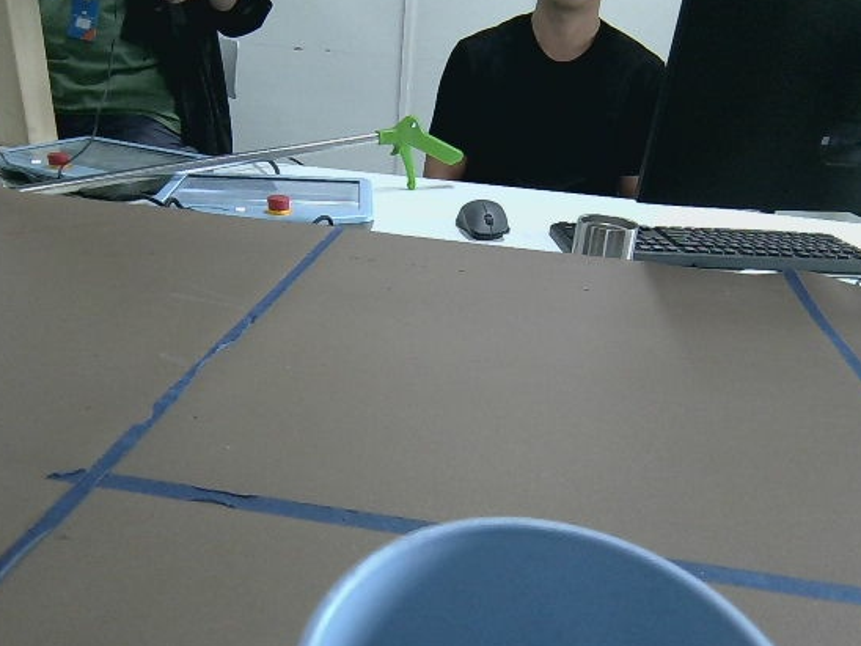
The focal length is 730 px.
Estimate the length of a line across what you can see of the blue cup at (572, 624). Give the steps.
Physical span ~ 7.7 cm
Endpoints: (310, 624), (751, 624)
Span in pixels = 751 - 310 = 441 px
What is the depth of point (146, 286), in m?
0.52
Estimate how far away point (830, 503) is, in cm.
33.9
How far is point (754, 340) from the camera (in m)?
0.51
